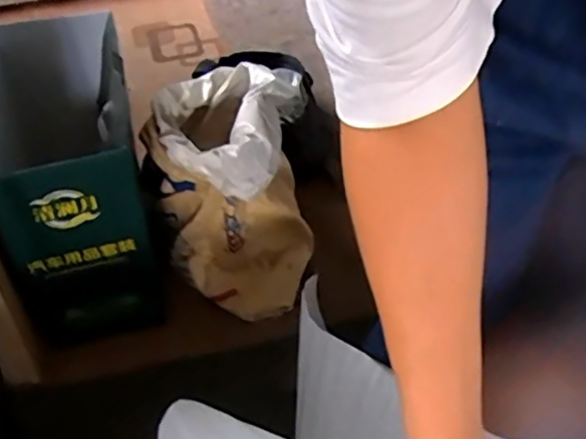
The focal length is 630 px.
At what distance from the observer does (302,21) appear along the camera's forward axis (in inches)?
65.51

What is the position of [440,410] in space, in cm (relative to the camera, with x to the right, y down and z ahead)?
(7.9, 10.3, 34.3)

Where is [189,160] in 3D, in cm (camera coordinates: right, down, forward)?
(-14.1, -8.0, 84.8)

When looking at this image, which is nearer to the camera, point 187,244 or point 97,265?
point 97,265

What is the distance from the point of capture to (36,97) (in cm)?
109.3

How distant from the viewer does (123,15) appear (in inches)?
72.08

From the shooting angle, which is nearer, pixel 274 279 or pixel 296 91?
pixel 274 279

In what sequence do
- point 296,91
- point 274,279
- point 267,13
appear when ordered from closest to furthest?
point 274,279, point 296,91, point 267,13

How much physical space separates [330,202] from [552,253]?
0.861 meters

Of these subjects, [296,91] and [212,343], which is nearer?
[212,343]

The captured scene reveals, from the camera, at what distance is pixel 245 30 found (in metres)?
1.741

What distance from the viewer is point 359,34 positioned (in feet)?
0.946

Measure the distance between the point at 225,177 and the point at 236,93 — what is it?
1.141 ft

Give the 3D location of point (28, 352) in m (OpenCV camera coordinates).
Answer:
(-0.418, 0.210, 0.972)

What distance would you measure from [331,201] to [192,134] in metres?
0.361

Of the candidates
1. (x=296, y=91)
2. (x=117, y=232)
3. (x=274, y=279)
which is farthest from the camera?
(x=296, y=91)

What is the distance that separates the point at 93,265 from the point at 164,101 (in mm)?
299

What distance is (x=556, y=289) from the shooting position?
516mm

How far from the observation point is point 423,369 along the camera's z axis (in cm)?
34.2

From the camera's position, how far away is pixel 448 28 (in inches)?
11.23

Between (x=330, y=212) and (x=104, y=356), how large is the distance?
1.842ft

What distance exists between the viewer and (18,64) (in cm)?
106.0

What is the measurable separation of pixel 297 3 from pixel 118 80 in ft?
3.077
